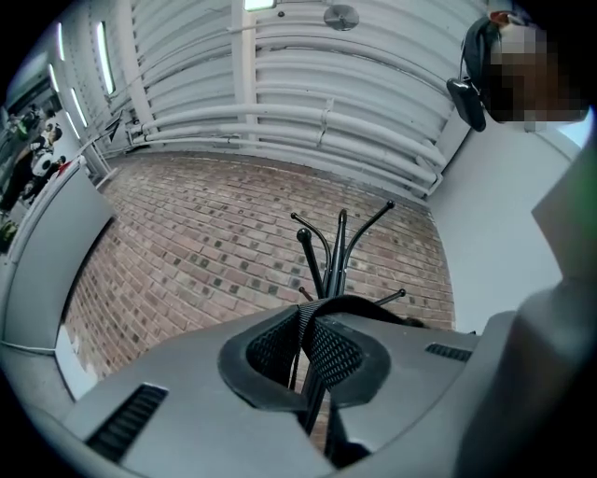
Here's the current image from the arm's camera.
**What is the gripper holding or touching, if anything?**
The gripper's jaws are around the pole of a black coat rack, though it isn't clear whether they are gripping it.

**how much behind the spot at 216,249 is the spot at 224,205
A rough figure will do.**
160 mm

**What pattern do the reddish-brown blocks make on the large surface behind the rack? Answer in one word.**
Brick

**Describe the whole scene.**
A grey gripper with black textured pads is in front of a black coat rack, with a reddish-brown brick wall behind it. White pipes run along a white, ridged ceiling with bright strip lights, and black-and-white panda toys sit at the left. Part of a person with a blurred face and something black on their head is at the upper right.

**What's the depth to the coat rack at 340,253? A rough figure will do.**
365 mm

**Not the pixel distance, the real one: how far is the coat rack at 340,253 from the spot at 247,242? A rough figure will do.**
499 mm

